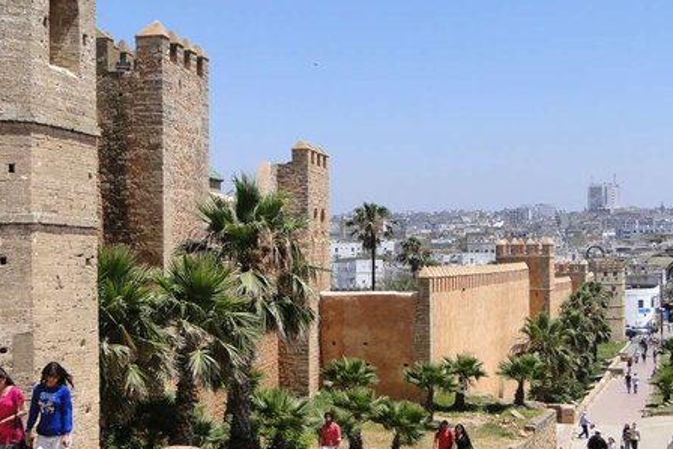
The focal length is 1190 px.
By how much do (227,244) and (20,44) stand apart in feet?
25.5

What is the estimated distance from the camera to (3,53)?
551 inches

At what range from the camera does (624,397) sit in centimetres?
5191

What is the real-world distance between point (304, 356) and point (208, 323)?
1095 cm

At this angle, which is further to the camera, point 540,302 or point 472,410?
point 540,302

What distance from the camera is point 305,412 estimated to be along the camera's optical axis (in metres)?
22.2

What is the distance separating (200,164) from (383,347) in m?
9.88

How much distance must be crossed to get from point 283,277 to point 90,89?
6.84m

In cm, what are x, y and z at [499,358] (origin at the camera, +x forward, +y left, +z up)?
(4616, -629, -517)

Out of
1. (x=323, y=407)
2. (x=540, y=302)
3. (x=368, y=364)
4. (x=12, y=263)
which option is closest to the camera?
(x=12, y=263)

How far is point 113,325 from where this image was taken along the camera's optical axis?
56.8 ft

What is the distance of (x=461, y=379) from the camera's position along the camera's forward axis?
33.0 metres

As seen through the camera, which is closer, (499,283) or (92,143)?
(92,143)

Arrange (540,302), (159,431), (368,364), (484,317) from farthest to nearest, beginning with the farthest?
(540,302)
(484,317)
(368,364)
(159,431)

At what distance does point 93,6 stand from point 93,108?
1.38m

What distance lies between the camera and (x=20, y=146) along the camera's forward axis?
46.1ft

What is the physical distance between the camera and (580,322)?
183ft

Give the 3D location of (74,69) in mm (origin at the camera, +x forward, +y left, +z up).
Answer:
(15286, 3406, 2012)

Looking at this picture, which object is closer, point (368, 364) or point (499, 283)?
point (368, 364)

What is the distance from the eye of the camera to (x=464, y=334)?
37867 mm

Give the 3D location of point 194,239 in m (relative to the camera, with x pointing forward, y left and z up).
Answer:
(23.95, 2.88, -0.30)

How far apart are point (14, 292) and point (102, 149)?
9.39 meters

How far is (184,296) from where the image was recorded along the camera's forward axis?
742 inches
